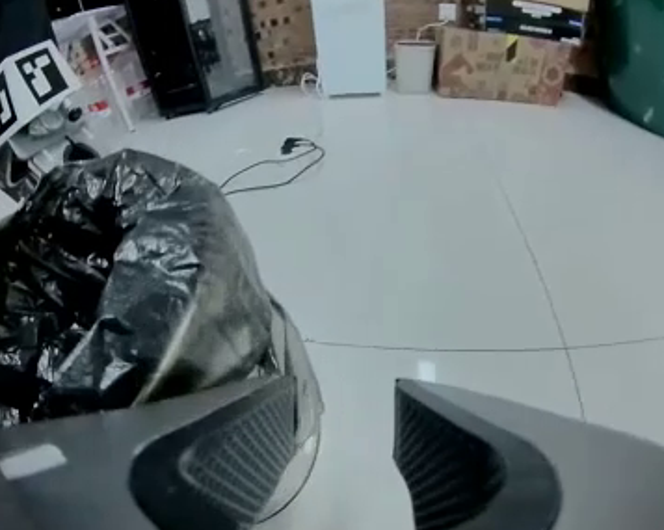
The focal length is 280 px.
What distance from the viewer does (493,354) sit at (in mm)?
363

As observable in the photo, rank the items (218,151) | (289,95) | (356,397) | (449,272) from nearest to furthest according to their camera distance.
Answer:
1. (356,397)
2. (449,272)
3. (218,151)
4. (289,95)

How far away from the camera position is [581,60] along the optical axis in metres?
1.040

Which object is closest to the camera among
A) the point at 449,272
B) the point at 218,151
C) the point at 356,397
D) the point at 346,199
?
the point at 356,397

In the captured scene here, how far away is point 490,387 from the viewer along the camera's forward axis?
1.095 feet

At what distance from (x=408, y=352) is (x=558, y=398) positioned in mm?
225

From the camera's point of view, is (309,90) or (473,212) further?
(309,90)

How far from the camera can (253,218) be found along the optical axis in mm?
643

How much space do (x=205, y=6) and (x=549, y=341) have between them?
1848mm

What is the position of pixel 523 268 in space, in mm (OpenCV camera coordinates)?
(348, 11, 449)

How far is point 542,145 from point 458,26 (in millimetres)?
915

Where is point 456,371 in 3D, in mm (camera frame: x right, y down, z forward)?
(170, 149, 358)

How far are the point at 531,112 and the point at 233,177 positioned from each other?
1.223m

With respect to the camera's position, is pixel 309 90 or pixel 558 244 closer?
pixel 558 244

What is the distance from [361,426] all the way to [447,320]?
200 millimetres

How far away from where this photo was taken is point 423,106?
3.367 feet

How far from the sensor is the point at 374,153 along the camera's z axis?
0.783 metres

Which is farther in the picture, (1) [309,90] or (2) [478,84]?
(1) [309,90]

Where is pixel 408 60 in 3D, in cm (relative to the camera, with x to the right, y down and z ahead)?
(34.3, -93.2, 106.5)

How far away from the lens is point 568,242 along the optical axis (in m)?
0.470

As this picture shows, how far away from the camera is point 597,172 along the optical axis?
61.9 centimetres

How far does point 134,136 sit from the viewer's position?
4.354 feet

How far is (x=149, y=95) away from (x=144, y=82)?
95mm
